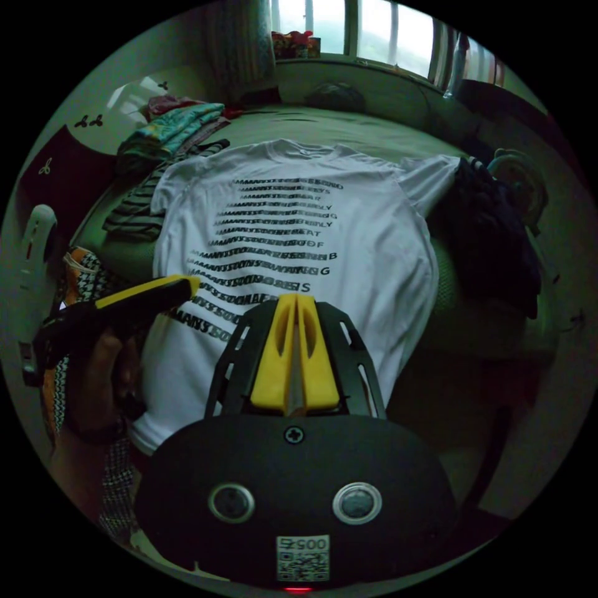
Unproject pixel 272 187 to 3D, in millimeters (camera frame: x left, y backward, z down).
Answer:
(56, -299, -228)

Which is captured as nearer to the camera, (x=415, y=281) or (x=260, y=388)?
(x=260, y=388)

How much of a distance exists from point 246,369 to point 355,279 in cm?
18.7

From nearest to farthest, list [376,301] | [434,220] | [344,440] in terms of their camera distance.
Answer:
[344,440], [376,301], [434,220]

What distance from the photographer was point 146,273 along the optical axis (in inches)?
10.70

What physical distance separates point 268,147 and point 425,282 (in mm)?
463

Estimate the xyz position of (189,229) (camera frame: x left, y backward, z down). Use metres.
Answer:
(0.215, -0.280, -0.143)

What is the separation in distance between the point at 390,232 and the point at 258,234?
0.21 meters

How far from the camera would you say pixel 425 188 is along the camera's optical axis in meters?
0.24

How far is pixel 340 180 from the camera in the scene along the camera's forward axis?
0.976 ft

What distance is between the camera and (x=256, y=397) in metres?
0.06

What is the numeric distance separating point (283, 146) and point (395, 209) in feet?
1.08

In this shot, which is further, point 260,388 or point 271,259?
point 271,259

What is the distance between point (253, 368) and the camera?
70mm

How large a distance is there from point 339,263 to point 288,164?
29.4 centimetres

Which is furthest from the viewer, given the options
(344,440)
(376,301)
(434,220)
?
(434,220)

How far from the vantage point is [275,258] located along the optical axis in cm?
23.9

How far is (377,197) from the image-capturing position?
0.917ft

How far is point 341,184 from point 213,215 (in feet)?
0.84

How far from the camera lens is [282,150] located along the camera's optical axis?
0.34 m

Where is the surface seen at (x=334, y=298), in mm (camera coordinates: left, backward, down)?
(-41, -211, -7)

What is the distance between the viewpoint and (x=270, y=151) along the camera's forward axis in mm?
338

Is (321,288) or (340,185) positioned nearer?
(321,288)
